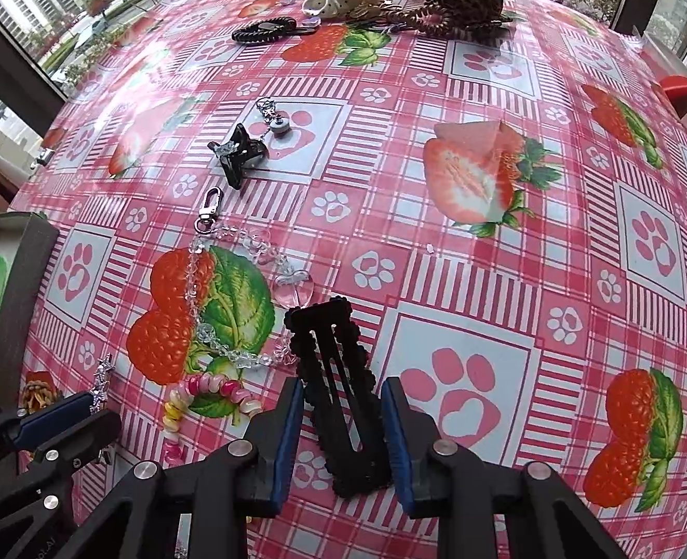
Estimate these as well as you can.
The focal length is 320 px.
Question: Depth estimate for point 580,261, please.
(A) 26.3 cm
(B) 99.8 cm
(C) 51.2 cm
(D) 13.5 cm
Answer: D

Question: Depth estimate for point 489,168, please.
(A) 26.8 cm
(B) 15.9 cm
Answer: B

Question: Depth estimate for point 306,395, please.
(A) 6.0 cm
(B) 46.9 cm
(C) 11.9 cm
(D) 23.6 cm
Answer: C

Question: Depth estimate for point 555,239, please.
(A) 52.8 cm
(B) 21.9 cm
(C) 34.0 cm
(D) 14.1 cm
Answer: D

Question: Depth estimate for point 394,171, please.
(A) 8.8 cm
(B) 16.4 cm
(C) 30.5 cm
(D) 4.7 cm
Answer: B

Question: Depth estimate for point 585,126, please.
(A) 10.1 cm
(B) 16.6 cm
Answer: B

